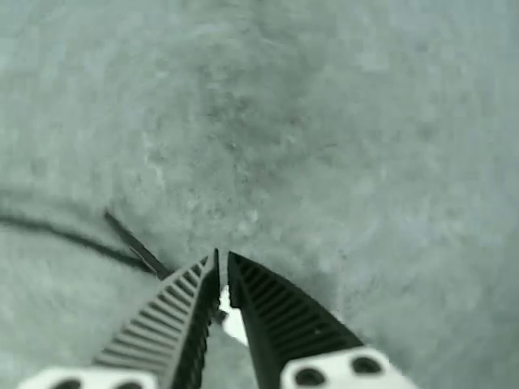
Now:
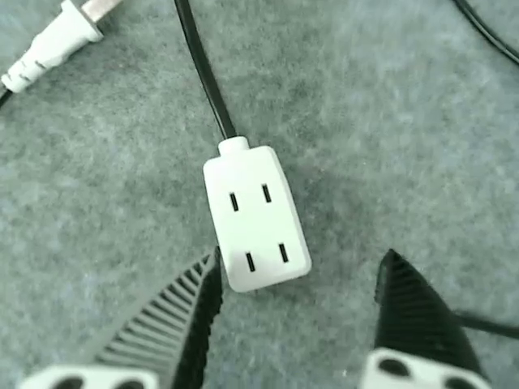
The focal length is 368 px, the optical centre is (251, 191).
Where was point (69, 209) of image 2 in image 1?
out of view
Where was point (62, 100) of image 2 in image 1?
out of view
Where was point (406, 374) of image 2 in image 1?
on the gripper
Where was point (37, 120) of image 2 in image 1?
out of view
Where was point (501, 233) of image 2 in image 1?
out of view
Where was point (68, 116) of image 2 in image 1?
out of view
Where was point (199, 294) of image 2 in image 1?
on the gripper
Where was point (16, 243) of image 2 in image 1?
out of view
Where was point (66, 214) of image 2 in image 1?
out of view
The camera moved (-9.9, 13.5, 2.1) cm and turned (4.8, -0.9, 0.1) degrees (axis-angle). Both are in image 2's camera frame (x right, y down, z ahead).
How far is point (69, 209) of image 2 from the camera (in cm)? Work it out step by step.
Same point in image 1: out of view, so can't triangulate
Depth by eye ≈ 11.6 cm
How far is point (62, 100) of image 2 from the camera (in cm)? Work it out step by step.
Same point in image 1: out of view, so can't triangulate
Depth by eye ≈ 11.5 cm
